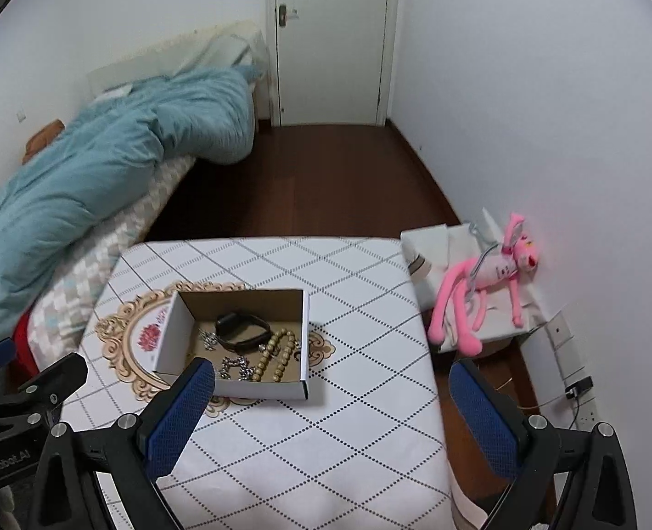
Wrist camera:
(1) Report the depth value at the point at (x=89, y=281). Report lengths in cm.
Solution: ~42.5 cm
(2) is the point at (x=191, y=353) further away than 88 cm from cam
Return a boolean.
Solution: False
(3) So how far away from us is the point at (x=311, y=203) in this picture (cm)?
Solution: ~136.3 cm
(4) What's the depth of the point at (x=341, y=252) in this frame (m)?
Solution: ~0.492 m
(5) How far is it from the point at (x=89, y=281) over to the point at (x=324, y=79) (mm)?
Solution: ~2088 mm
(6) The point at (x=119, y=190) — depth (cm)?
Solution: ~51.1 cm
